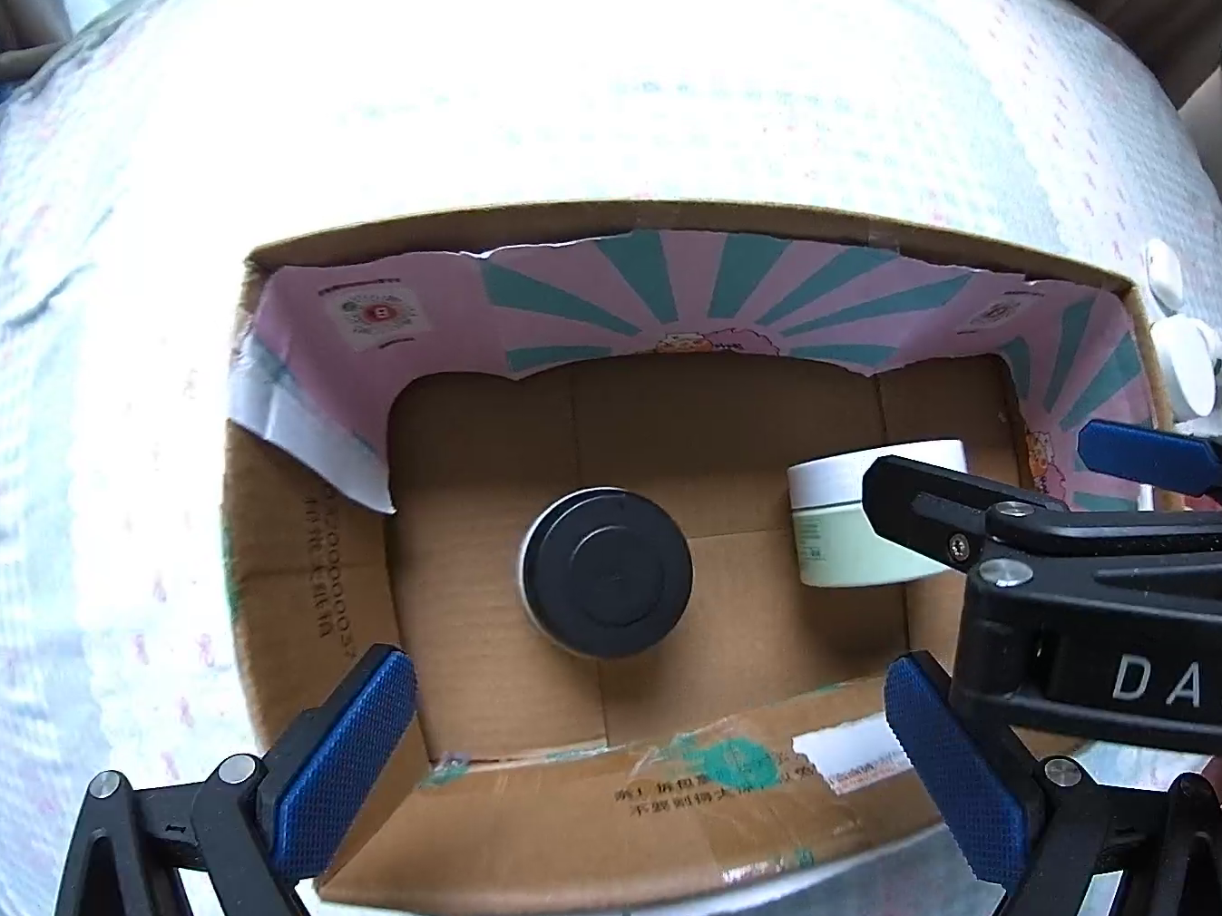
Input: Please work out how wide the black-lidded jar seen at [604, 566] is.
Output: My estimate is 5.3 cm.
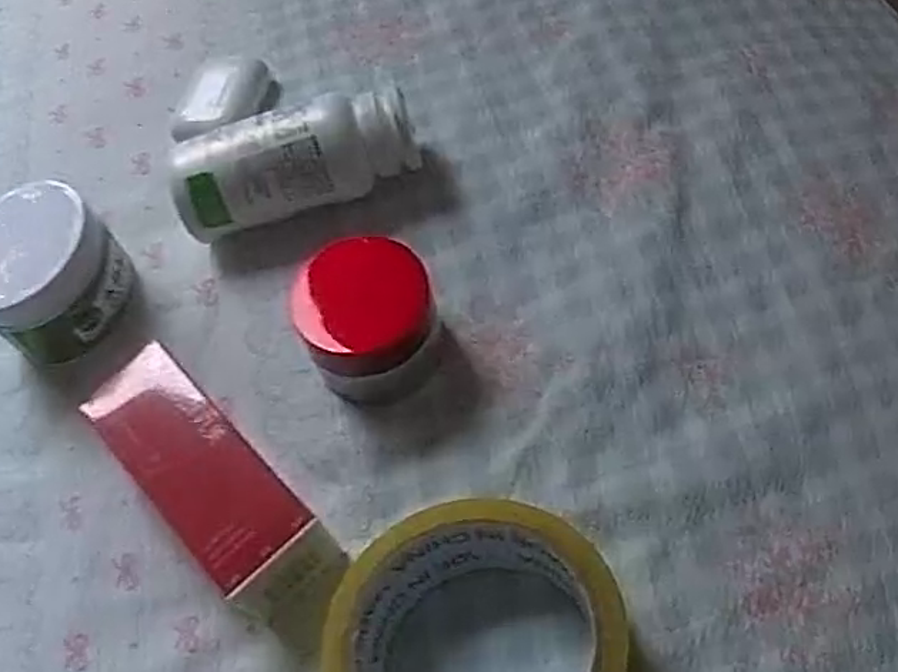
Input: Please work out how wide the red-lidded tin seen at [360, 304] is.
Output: My estimate is 5.0 cm.
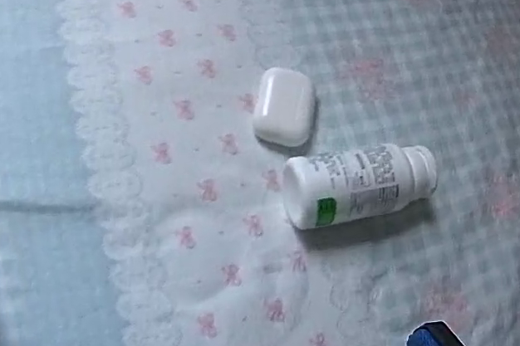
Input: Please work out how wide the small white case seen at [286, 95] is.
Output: My estimate is 4.3 cm.
